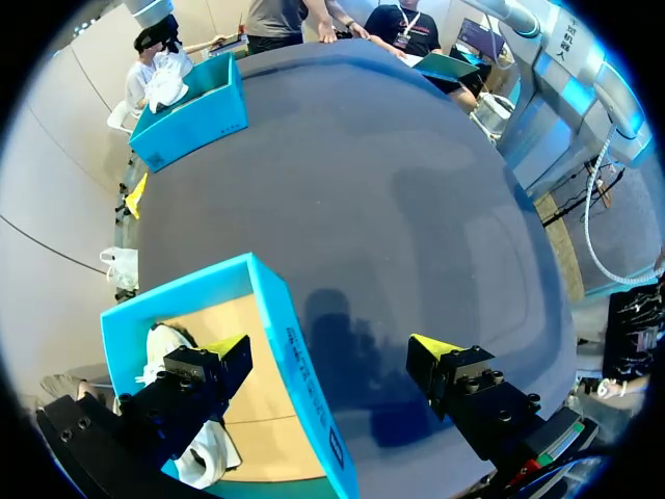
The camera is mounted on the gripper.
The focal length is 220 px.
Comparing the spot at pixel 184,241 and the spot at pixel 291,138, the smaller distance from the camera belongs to the spot at pixel 184,241.
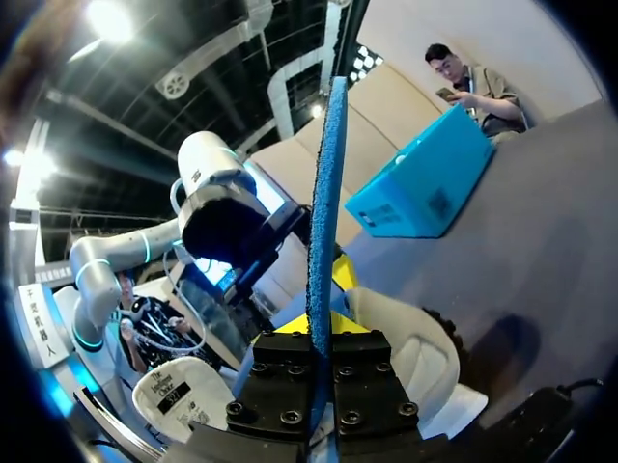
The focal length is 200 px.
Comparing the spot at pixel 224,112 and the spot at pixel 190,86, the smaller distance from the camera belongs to the spot at pixel 190,86.
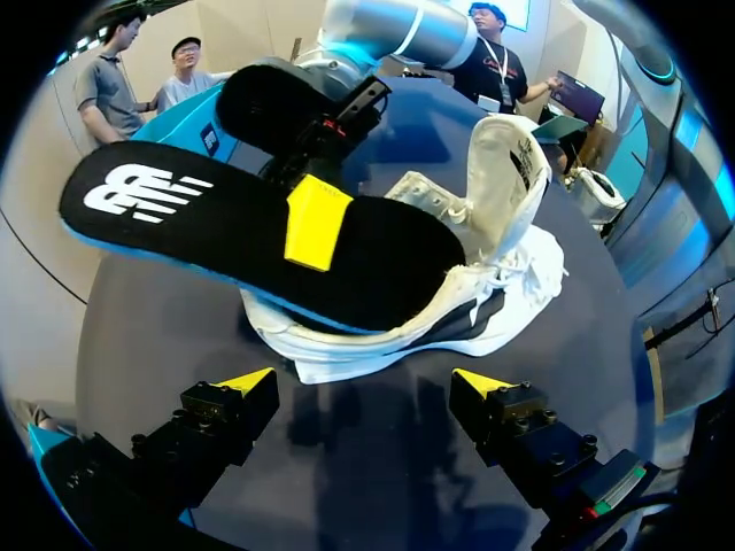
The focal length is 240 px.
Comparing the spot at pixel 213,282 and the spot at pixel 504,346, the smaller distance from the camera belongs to the spot at pixel 504,346.
